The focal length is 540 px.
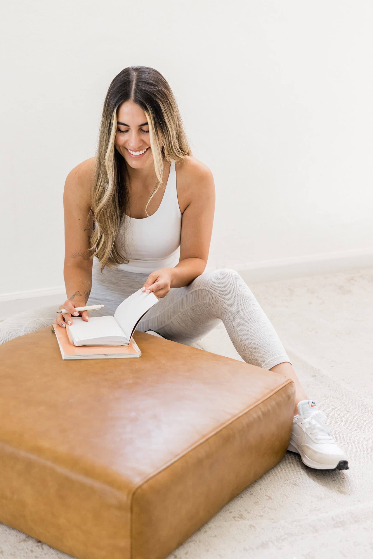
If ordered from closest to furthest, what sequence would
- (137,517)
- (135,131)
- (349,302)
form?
(137,517) < (135,131) < (349,302)

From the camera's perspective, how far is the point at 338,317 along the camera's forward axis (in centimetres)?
238

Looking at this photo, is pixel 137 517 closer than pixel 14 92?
Yes

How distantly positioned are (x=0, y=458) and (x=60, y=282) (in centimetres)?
147

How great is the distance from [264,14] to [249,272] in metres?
1.24

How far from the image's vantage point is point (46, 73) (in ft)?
6.97

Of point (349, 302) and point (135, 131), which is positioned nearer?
point (135, 131)

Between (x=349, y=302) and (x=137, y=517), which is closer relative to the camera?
(x=137, y=517)

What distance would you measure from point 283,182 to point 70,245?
1465 millimetres

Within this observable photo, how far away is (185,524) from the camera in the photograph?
40.4 inches

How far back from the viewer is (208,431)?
3.48 feet

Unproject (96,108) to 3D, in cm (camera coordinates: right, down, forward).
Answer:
(-38, -72, 224)

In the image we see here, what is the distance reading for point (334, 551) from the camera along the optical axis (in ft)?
3.51

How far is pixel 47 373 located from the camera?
1.23 meters

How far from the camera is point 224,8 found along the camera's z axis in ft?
7.81

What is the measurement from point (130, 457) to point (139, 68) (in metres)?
1.07

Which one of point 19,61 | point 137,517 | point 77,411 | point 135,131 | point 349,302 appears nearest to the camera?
point 137,517

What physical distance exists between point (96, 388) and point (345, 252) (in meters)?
2.26

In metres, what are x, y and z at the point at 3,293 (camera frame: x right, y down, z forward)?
(-0.80, 0.06, 2.33)

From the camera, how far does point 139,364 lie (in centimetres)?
129

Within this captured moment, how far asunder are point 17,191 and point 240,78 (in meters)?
1.15

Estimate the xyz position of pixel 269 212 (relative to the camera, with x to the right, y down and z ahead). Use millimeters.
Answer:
(435, -352, 2822)

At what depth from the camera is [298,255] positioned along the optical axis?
9.79 ft
